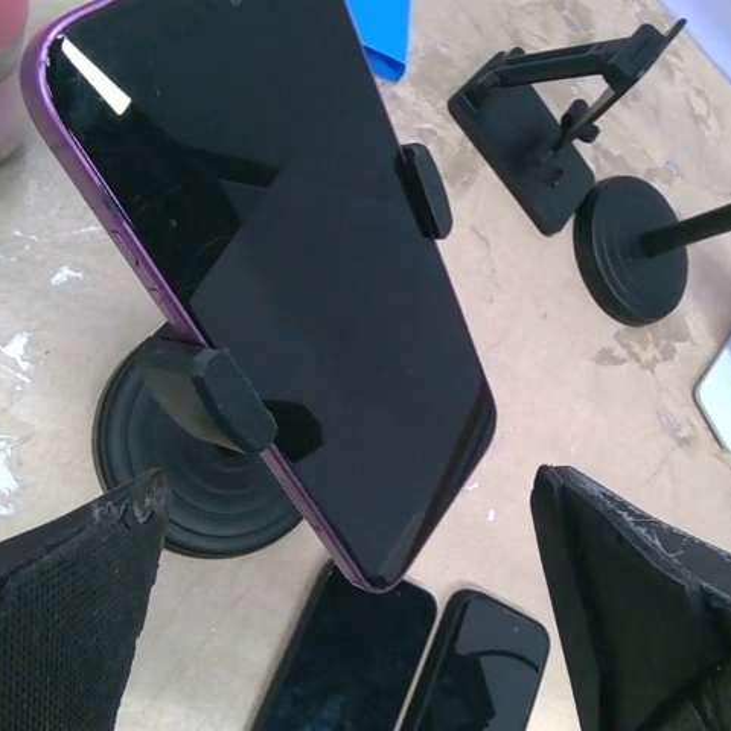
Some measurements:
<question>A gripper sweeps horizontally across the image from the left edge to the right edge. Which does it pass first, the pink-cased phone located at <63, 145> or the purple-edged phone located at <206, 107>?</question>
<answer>the pink-cased phone</answer>
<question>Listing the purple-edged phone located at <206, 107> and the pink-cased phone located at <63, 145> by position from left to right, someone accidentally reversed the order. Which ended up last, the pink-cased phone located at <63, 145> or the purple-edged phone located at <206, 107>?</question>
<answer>the pink-cased phone</answer>
